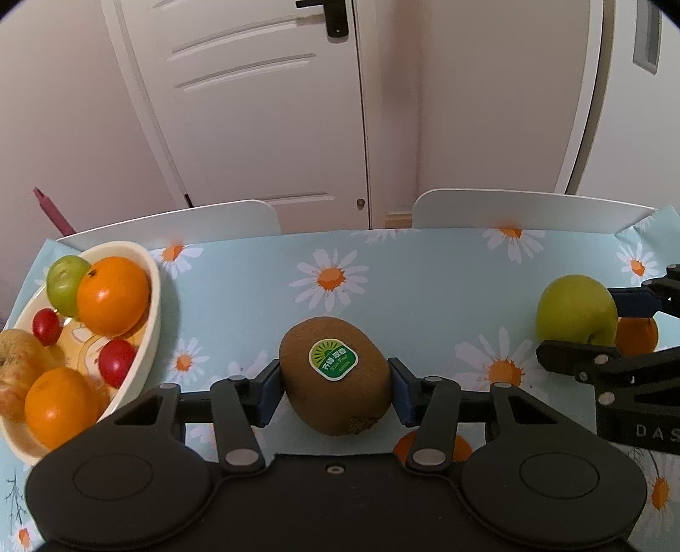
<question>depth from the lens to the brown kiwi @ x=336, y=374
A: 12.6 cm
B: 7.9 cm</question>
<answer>A</answer>
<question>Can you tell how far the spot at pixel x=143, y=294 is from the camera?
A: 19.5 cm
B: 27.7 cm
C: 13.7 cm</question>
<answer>A</answer>
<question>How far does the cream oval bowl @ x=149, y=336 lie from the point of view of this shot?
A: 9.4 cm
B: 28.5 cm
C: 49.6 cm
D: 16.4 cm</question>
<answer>D</answer>
